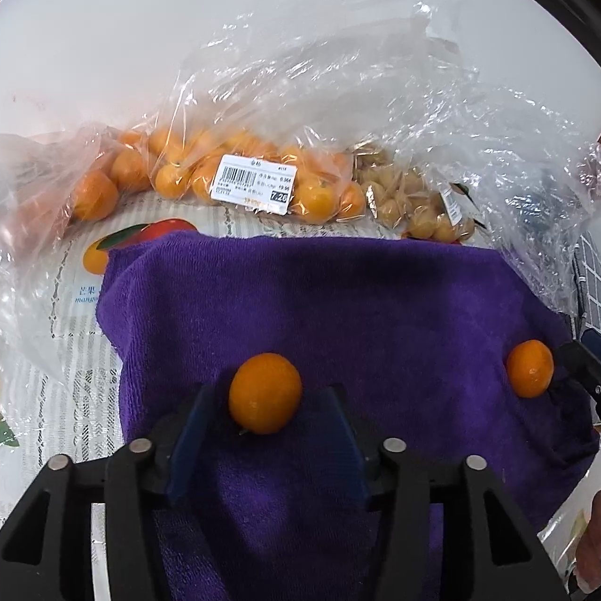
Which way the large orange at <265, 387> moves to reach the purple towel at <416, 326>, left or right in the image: right.
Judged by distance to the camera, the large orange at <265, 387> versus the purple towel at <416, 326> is closer.
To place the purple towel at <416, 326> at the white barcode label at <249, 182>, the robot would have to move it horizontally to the left in the image.
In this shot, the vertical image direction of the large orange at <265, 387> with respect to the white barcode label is down.
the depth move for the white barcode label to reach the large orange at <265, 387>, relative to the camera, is closer
